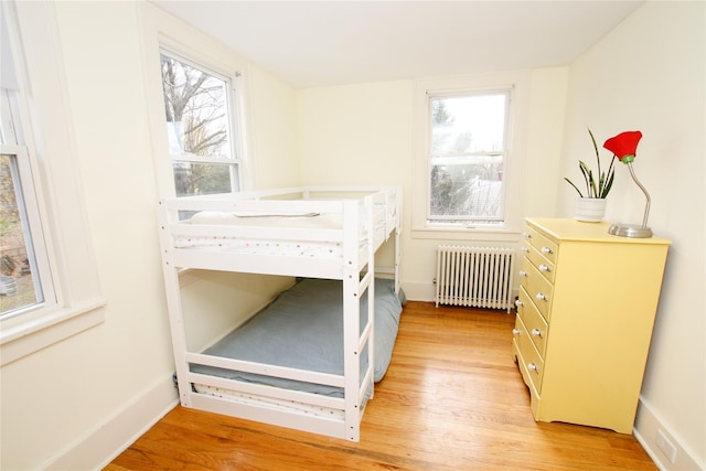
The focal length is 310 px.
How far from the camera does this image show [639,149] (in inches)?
65.9

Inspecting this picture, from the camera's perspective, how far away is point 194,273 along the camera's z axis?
1887 millimetres

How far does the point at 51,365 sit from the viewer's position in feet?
3.96

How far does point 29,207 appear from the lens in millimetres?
1181

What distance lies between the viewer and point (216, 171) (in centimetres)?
223

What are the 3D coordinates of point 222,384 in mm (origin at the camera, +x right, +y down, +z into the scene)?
(-688, 784, 1650)

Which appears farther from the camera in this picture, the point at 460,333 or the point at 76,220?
the point at 460,333

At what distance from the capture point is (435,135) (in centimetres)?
304

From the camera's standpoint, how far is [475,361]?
84.7 inches

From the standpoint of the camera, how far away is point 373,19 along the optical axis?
1.82 meters

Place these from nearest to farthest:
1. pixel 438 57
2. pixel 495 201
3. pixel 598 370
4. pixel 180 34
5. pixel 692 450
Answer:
pixel 692 450 < pixel 598 370 < pixel 180 34 < pixel 438 57 < pixel 495 201

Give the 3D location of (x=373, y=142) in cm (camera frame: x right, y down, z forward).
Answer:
(20, -93, 314)

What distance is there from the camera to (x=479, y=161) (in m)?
2.98

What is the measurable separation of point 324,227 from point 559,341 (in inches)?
49.5

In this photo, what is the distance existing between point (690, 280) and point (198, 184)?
2.58 m

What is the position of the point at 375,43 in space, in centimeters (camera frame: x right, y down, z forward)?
(15, -131, 214)

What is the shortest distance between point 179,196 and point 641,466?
266cm

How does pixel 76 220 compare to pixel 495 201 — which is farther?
pixel 495 201

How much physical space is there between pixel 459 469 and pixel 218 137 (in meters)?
2.40

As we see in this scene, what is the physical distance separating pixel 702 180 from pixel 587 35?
4.47ft

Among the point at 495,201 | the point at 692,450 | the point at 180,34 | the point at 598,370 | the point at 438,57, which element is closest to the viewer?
the point at 692,450

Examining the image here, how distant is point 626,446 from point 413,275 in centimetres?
200

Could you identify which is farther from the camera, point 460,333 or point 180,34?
point 460,333
